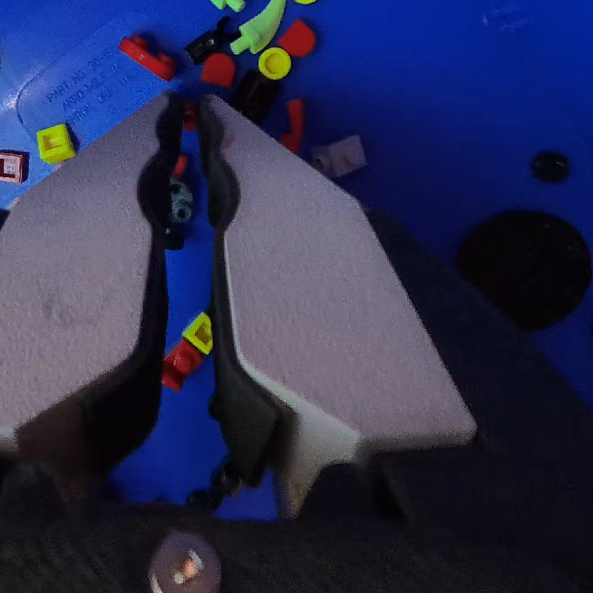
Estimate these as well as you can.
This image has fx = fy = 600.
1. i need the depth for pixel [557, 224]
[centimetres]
about 16.2 centimetres
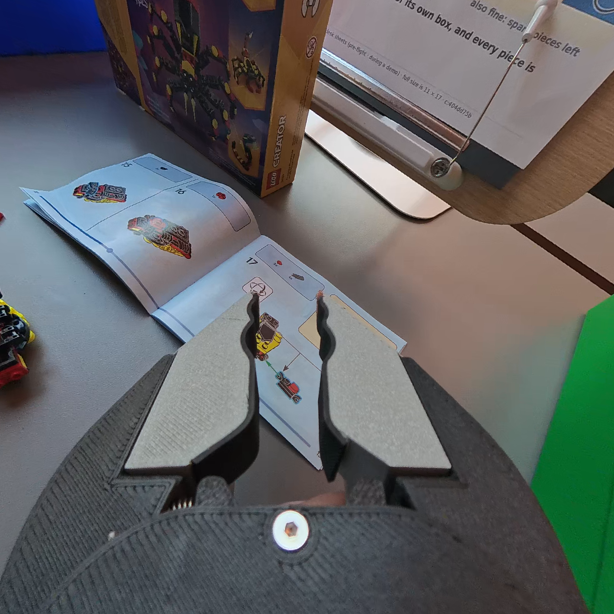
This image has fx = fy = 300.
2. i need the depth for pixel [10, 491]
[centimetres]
about 11.6 centimetres
